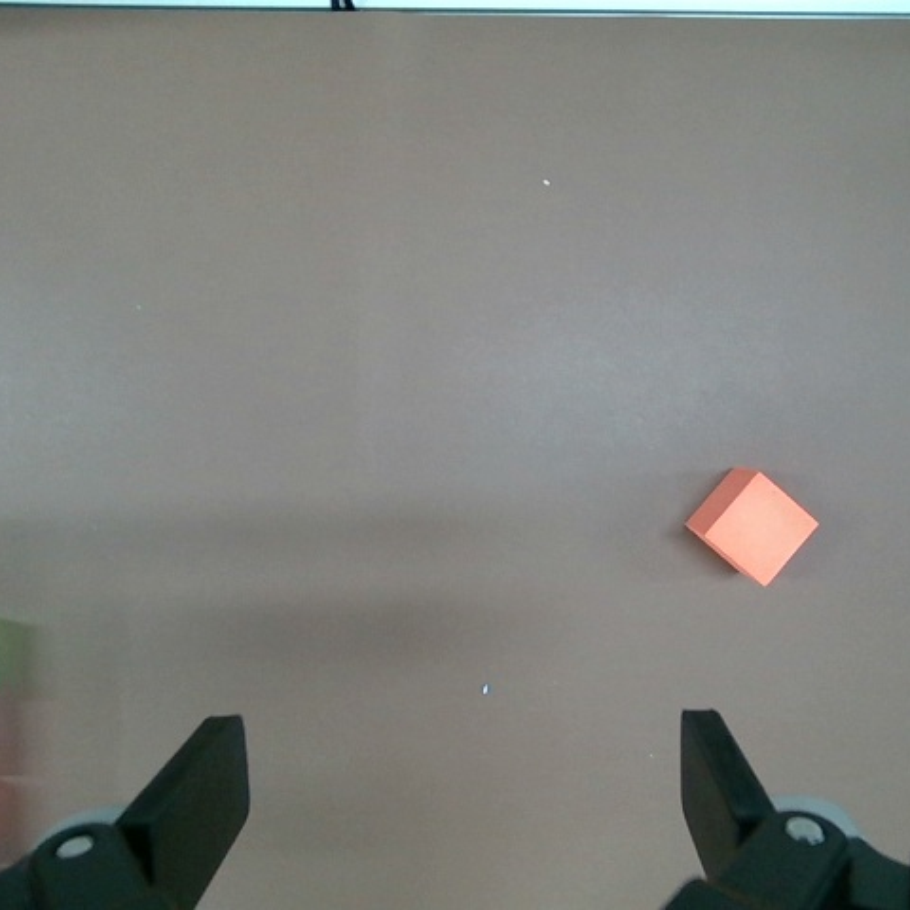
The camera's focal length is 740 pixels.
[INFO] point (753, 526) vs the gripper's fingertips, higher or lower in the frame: higher
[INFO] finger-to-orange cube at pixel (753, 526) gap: 407 mm
